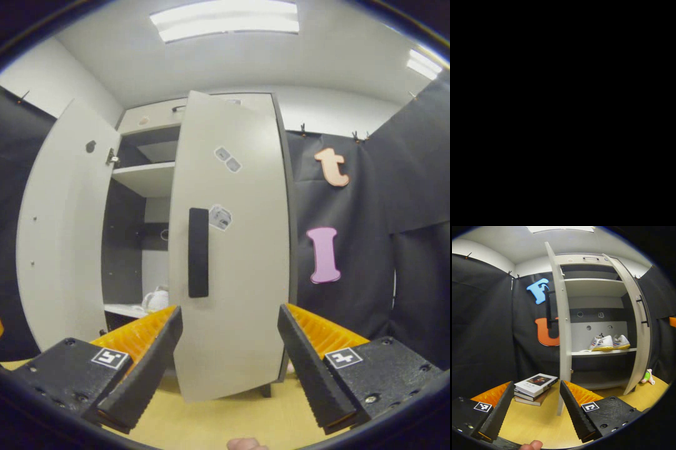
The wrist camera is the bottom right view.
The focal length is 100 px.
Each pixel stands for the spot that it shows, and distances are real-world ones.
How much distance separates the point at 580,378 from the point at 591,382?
0.268ft

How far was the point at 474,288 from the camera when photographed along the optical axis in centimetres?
44.4

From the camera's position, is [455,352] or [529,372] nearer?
[455,352]

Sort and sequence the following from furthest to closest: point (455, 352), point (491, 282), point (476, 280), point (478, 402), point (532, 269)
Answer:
point (532, 269) > point (491, 282) > point (476, 280) > point (455, 352) > point (478, 402)

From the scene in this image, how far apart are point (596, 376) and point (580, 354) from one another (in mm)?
256

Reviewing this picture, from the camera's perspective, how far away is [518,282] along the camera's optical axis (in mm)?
940

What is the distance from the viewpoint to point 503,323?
0.792 m

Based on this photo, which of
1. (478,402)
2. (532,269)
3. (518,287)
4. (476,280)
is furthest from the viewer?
(532,269)

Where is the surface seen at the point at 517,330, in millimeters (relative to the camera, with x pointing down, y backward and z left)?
(-88, -897, 453)

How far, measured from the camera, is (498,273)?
0.659 m

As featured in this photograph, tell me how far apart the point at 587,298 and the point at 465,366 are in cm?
105.8

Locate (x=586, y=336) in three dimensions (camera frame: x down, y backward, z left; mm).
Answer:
(-12, -741, -172)

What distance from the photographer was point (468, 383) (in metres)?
0.370

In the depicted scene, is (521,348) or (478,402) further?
(521,348)

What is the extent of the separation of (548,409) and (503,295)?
45.05 inches

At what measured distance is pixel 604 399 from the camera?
0.081 m

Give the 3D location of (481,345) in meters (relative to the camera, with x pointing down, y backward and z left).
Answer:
(0.066, -0.550, 0.602)

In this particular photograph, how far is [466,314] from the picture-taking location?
16.45 inches

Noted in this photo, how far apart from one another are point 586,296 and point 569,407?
78.0 cm

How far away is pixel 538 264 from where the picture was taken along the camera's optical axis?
1271 mm

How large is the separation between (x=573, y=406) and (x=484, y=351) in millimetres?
778

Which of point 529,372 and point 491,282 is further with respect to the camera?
point 529,372

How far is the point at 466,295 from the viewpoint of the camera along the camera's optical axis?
385 millimetres
